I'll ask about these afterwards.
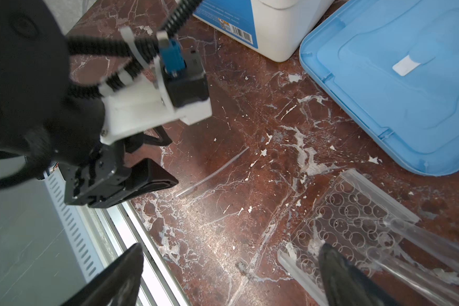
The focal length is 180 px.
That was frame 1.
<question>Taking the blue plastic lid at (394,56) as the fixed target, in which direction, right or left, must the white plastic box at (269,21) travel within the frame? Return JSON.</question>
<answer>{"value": "right"}</answer>
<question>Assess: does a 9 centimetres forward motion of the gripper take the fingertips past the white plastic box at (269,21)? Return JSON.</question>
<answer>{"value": false}</answer>
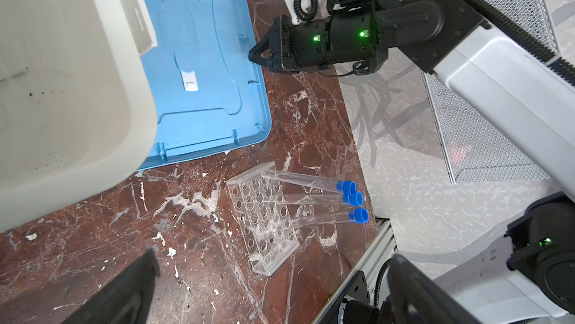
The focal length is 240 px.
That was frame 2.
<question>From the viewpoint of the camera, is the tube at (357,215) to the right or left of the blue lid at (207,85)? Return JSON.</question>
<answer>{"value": "right"}</answer>
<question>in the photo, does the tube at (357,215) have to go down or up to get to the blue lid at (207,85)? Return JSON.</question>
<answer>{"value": "up"}</answer>
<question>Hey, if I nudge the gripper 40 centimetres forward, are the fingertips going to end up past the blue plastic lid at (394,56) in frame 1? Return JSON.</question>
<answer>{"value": true}</answer>
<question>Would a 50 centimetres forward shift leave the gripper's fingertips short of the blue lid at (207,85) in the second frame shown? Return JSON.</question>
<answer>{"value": false}</answer>
